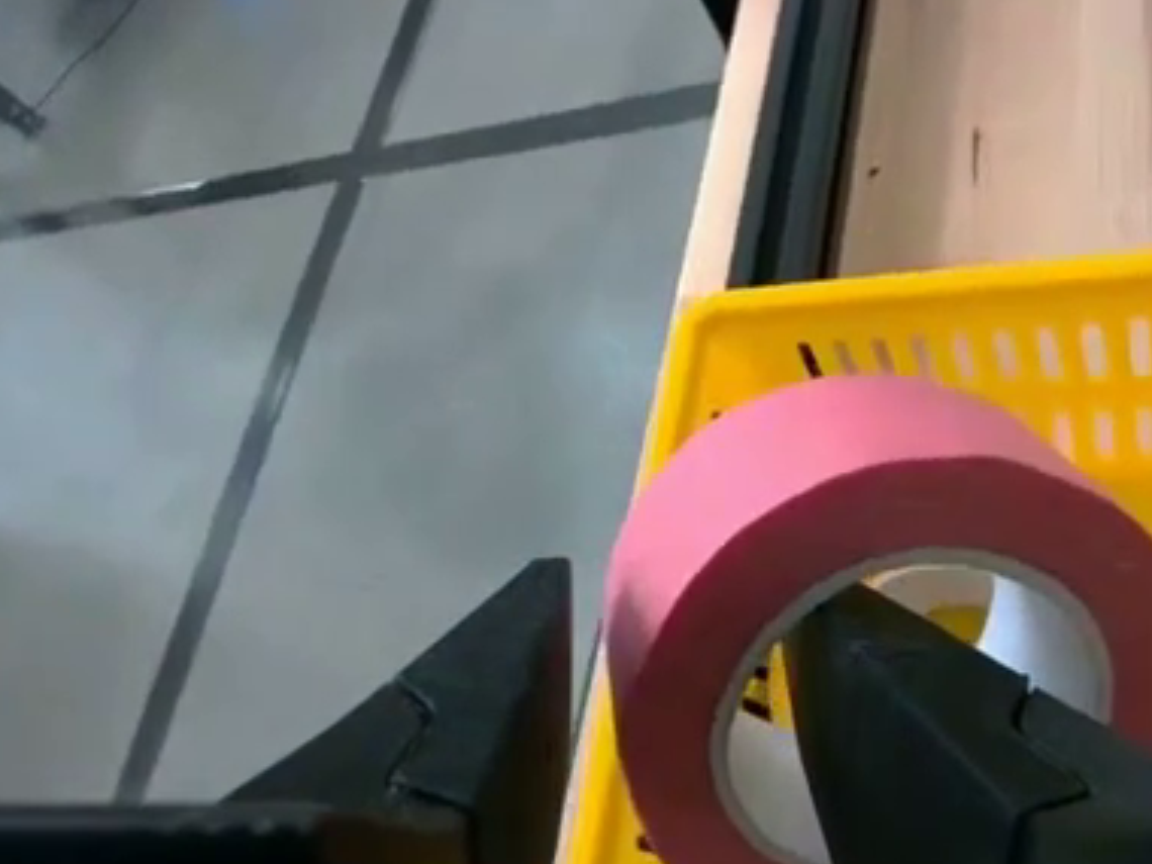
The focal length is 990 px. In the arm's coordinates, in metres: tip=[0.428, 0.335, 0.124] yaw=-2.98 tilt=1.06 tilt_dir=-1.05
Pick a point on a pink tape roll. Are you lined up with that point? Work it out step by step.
Pink tape roll: pixel (680, 604)
Going straight down, the gripper lands at: (700, 616)
Offset right in the picture ~ 0.005 m, after correcting for the viewing angle (in raw pixels, the point is left of the landing spot)
Offset up in the picture ~ -0.006 m
Picture right, in the arm's axes = (cos(yaw), sin(yaw)) = (cos(-2.98), sin(-2.98)) = (-0.987, -0.161)
Picture up, in the arm's axes = (-sin(yaw), cos(yaw)) = (0.161, -0.987)
Move = offset right * picture right + offset up * picture up = 0.005 * (-0.987, -0.161) + (-0.006) * (0.161, -0.987) = (-0.006, 0.005) m
Goal = tip + move = (0.428, 0.335) + (-0.006, 0.005) = (0.422, 0.340) m
Length of the move = sqrt((-0.006)**2 + 0.005**2) = 0.008 m
Lined up (within 0.02 m)? 0.008 < 0.02, so yes
